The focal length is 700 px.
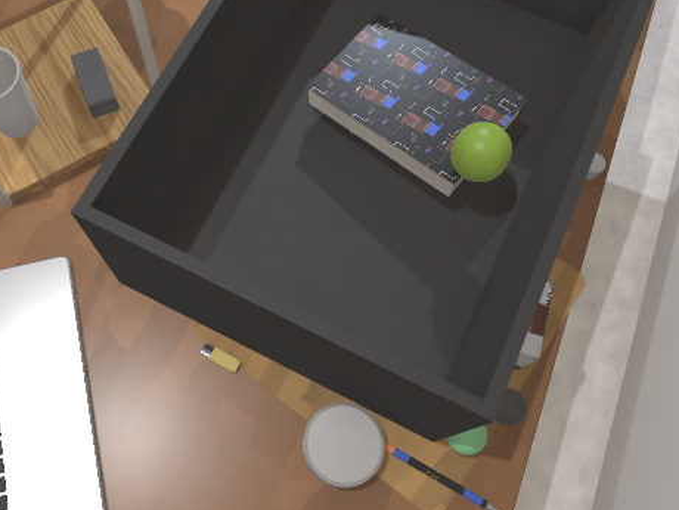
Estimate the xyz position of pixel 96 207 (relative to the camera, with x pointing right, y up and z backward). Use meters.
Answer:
(-0.223, 0.043, -0.617)

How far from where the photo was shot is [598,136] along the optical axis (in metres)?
0.672

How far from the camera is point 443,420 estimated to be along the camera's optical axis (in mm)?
658

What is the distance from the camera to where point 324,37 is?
94.0 centimetres

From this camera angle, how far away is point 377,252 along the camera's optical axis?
84.7 centimetres

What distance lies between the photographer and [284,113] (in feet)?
2.941

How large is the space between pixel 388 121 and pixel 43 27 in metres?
0.487

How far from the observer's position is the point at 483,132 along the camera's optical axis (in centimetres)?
74.5

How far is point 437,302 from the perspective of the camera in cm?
83.4

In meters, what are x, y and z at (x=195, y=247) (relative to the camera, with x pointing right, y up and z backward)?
(-0.174, 0.009, -0.826)

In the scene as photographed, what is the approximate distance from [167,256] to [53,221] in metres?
0.307

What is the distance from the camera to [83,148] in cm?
84.2
